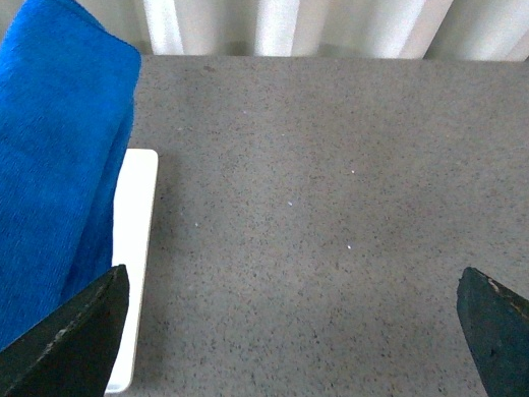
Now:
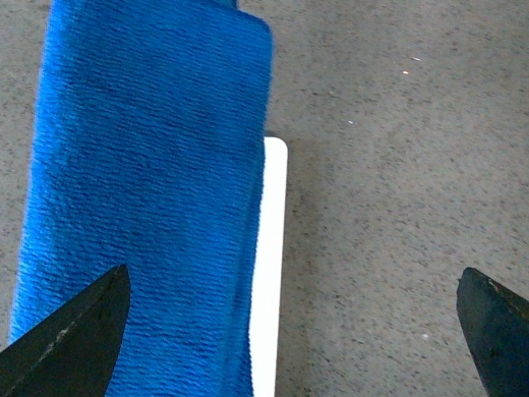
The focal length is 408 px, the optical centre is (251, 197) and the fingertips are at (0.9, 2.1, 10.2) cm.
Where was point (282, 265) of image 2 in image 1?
[150, 232]
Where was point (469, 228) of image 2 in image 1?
[281, 204]
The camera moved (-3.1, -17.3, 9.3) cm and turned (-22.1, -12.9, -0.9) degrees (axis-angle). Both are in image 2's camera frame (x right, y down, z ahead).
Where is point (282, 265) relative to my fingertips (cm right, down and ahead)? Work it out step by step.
In image 1: (150, 232)
Lens distortion: small
With the camera's turn undone = (150, 232) rotated by (22.1, 12.9, 0.9) degrees = (243, 70)
Shift in y = 70 − 265 = -195 px
Pixels from centre = 70 − 197 = -127 px
Depth = (focal length × move down − pixels from centre × move ahead) ÷ shift = (408 × (-17.3) − (-127) × 9.3) ÷ (-195) = (-7058.4 − (-1181.1)) ÷ (-195) = -5877.3 ÷ (-195) = 30.1 cm
Right of the camera = (x − centre x) × depth ÷ focal length = (282 − 251) × 30.1 ÷ 408 = 2.3 cm
Down from the camera = (y − centre y) × depth ÷ focal length = (265 − 197) × 30.1 ÷ 408 = 5.0 cm
From the fingertips = (right, down, depth) − fingertips = (2.3, 5.0, 30.1) − (0.9, 2.1, 10.2) = (1.4, 2.9, 19.9) cm
If I closed now, would that point be between the fingertips? no
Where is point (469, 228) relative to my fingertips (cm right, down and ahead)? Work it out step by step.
In image 1: (281, 204)
Lens distortion: small
With the camera's turn undone = (281, 204) rotated by (22.1, 12.9, 0.9) degrees = (385, 37)
Shift in y = 37 − 228 = -191 px
Pixels from centre = 37 − 197 = -160 px
Depth = (focal length × move down − pixels from centre × move ahead) ÷ shift = (408 × (-17.3) − (-160) × 9.3) ÷ (-191) = (-7058.4 − (-1488)) ÷ (-191) = -5570.4 ÷ (-191) = 29.2 cm
Right of the camera = (x − centre x) × depth ÷ focal length = (469 − 251) × 29.2 ÷ 408 = 15.6 cm
Down from the camera = (y − centre y) × depth ÷ focal length = (228 − 197) × 29.2 ÷ 408 = 2.2 cm
From the fingertips = (right, down, depth) − fingertips = (15.6, 2.2, 29.2) − (0.9, 2.1, 10.2) = (14.7, 0.1, 19.0) cm
If I closed now, would that point be between the fingertips? no
